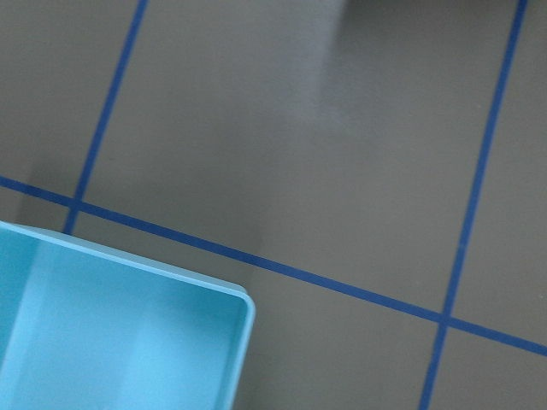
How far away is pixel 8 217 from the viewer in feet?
1.358

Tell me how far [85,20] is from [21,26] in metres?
0.069

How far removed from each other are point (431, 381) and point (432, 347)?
0.035m

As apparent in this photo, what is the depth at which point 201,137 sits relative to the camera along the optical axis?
1.399ft

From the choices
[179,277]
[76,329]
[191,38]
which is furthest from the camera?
[191,38]

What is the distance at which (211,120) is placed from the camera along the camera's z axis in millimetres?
428

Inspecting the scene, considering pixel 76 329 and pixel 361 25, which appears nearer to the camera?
pixel 76 329

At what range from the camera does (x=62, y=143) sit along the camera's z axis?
42.1 centimetres

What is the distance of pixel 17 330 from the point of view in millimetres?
402

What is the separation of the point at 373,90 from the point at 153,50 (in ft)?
0.806

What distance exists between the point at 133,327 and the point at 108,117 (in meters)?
0.224

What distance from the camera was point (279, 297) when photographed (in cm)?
41.5

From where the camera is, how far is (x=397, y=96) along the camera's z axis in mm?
433

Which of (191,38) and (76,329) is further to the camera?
(191,38)

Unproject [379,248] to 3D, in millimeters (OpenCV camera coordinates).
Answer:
(112, 48, 421)

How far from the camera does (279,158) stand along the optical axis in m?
0.427

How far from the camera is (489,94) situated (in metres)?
0.435

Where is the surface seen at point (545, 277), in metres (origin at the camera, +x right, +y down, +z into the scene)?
(0.292, 0.079, 0.421)

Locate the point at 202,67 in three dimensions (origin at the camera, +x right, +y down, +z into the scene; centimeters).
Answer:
(-7.8, -15.0, 43.2)

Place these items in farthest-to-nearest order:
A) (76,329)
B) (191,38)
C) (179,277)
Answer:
(191,38) → (76,329) → (179,277)

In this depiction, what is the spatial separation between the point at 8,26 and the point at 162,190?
0.815 ft

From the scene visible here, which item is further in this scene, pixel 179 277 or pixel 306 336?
pixel 306 336

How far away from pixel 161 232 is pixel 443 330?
31.5 centimetres
